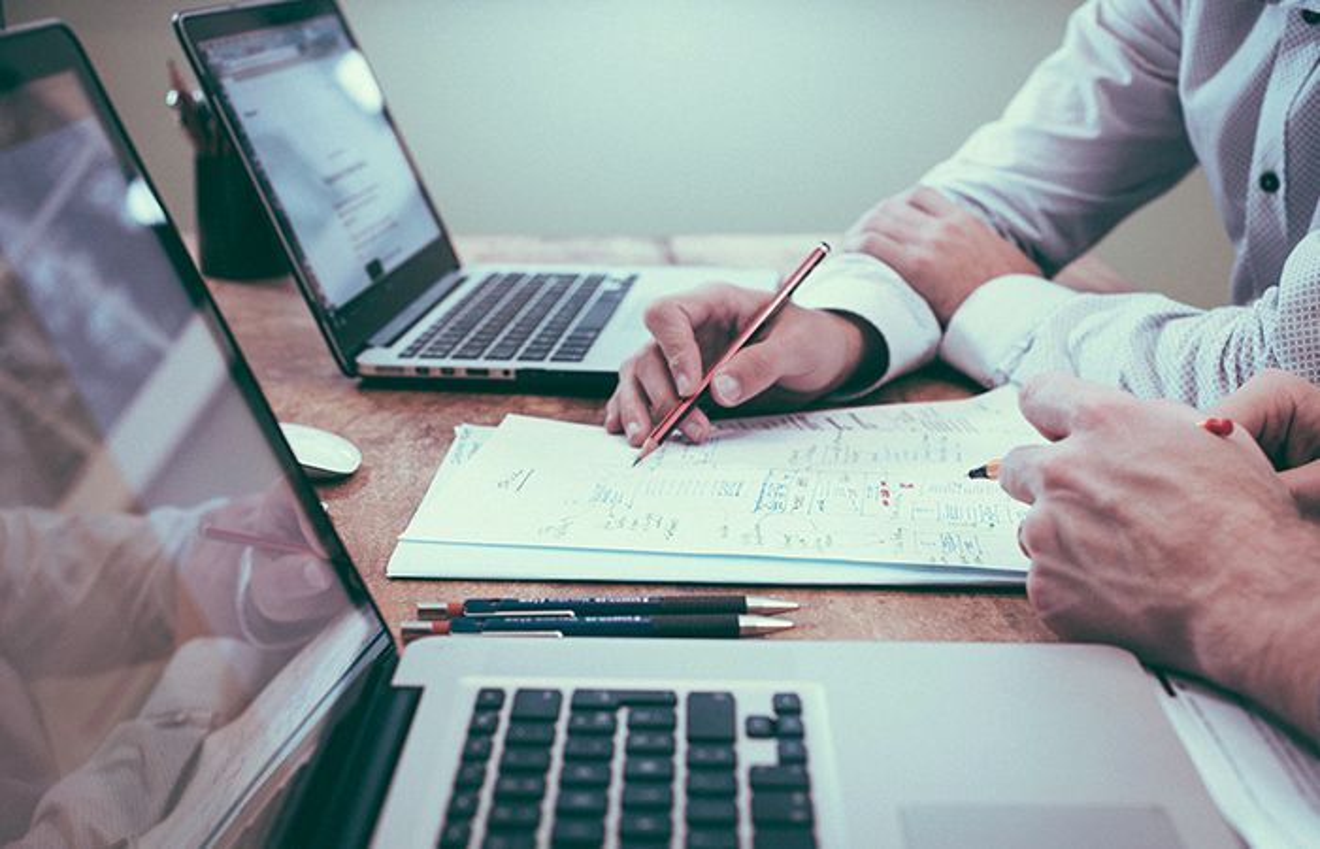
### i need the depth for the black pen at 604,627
643 millimetres.

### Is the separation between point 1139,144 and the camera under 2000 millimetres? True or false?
True.

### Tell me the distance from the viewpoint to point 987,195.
1076 millimetres.

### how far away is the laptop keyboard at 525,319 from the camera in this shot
981 millimetres.

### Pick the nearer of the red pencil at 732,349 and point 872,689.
Point 872,689.

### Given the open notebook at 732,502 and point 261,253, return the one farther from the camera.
Point 261,253.

